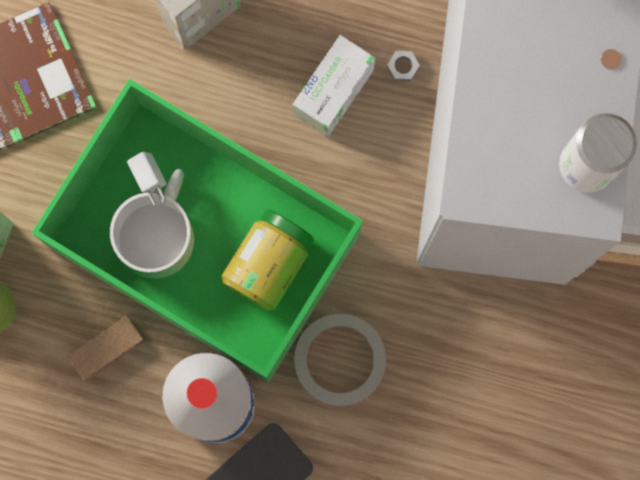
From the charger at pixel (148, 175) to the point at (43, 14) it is 26 cm.
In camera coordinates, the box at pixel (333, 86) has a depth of 233 cm.
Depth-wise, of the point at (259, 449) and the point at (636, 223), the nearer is the point at (636, 223).
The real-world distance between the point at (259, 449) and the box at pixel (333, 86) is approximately 42 cm.
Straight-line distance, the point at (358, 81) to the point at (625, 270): 38 cm.
